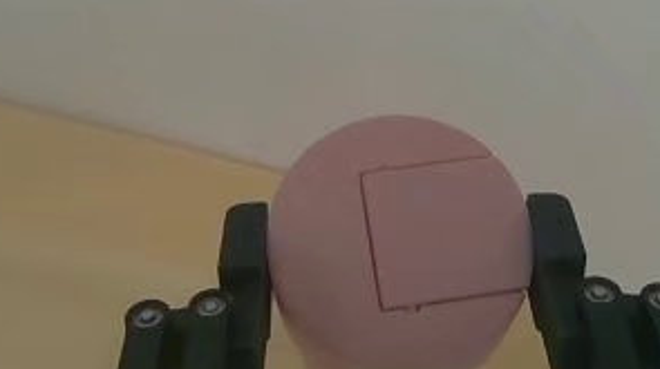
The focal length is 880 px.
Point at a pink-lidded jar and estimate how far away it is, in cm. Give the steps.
Position in the image: (388, 316)
Edges: (269, 259), (529, 259)
Size in the image = 529 − 269 = 260 px
Physical size ≈ 4.8 cm
Depth = focal length × physical size ÷ size in the image = 880 × 4.8 ÷ 260 = 16.2 cm
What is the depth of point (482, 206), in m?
0.17
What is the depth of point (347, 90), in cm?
36.8
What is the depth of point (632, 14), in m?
0.31
